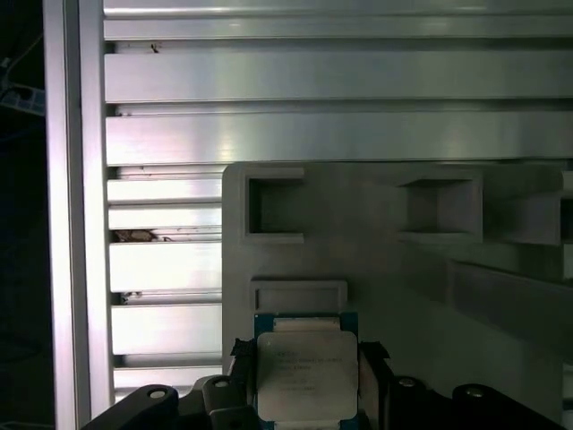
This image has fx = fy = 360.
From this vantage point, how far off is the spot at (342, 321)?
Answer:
15.2 centimetres
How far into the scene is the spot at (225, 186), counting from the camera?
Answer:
21.9 centimetres
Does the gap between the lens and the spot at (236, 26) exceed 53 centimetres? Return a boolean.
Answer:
false
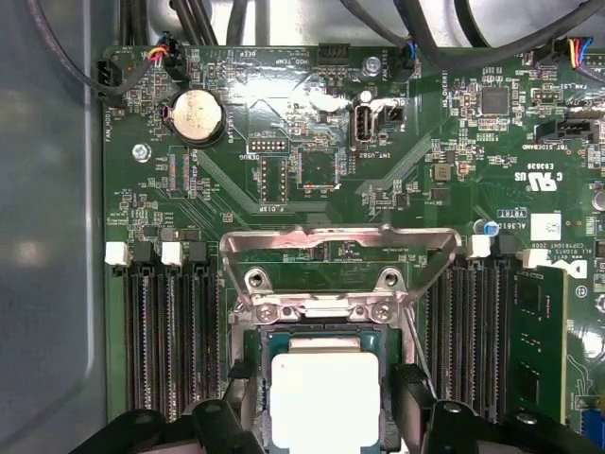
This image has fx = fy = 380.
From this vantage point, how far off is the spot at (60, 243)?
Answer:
13.0 centimetres
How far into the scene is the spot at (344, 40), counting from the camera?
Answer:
16.7 centimetres
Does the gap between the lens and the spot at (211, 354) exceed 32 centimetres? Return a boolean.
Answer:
false
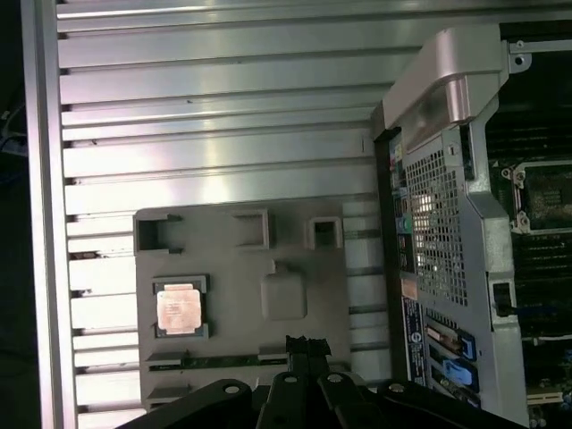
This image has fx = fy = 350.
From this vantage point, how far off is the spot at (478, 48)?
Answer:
21.3 centimetres
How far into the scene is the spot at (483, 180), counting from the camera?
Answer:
22.5 centimetres
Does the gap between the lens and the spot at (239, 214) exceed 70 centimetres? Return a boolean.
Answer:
false
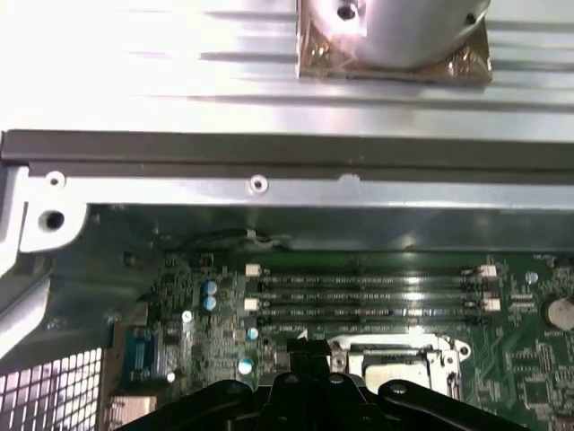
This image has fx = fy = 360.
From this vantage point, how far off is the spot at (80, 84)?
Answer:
27.0 centimetres
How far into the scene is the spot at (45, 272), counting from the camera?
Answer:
9.3 centimetres
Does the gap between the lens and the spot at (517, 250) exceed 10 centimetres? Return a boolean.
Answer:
true
